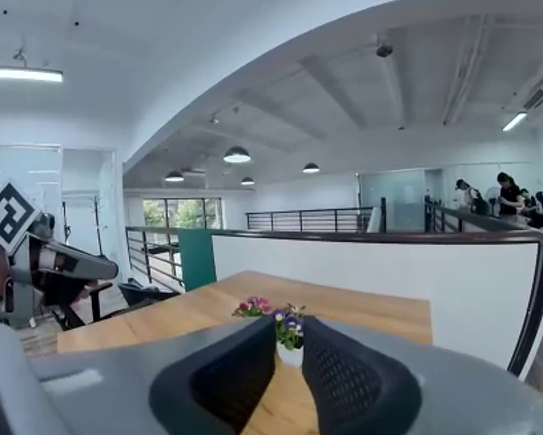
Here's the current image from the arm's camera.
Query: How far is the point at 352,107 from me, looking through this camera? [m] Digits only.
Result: 4.1
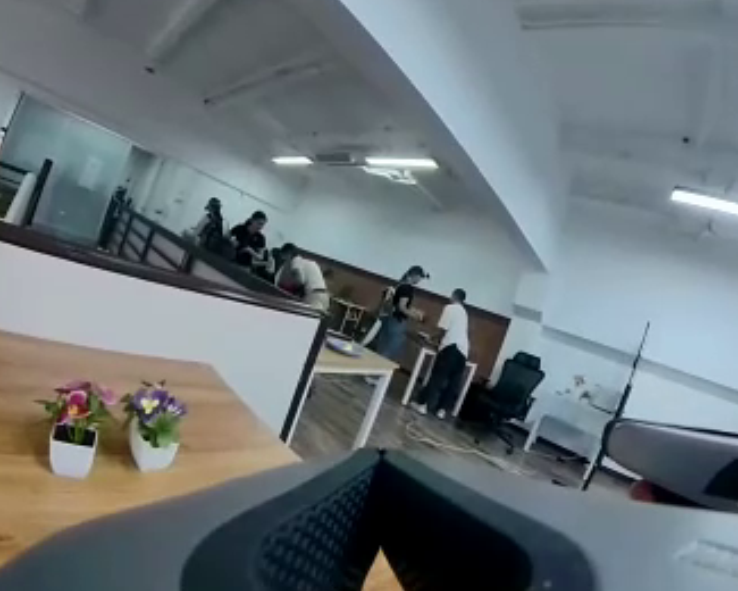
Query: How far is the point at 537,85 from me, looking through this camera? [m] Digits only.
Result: 2.4
